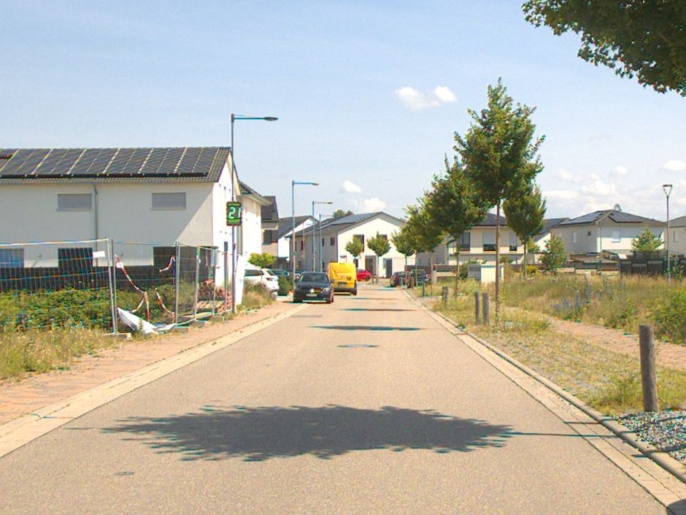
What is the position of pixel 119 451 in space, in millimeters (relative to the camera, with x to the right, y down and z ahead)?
(-1810, 1499, 9695)

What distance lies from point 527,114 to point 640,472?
22.8m

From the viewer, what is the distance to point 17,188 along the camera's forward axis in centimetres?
5787

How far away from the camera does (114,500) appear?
7641 mm

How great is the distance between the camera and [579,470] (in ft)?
28.4

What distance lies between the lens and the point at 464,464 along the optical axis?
29.7 feet

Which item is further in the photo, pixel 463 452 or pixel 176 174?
pixel 176 174

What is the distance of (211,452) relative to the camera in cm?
956

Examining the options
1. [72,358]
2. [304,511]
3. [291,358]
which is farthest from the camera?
[291,358]

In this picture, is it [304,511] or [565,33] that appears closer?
[304,511]

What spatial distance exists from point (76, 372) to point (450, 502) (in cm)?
997

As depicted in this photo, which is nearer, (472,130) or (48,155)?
(472,130)

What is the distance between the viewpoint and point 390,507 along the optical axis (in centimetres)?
740

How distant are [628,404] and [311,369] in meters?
6.54

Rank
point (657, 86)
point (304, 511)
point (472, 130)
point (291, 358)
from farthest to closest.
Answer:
point (472, 130) → point (291, 358) → point (657, 86) → point (304, 511)

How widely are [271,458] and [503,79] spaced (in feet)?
75.6

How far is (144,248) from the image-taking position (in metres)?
57.6

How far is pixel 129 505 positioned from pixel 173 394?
633cm

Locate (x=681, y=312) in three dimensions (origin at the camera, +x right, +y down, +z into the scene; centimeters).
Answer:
(686, 105, 2351)

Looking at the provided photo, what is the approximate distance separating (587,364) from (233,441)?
8.36 meters

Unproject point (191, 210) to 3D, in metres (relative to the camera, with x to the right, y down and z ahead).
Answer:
(-7.29, -2.20, 57.60)

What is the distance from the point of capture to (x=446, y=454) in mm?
9432

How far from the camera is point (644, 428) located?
10429 mm
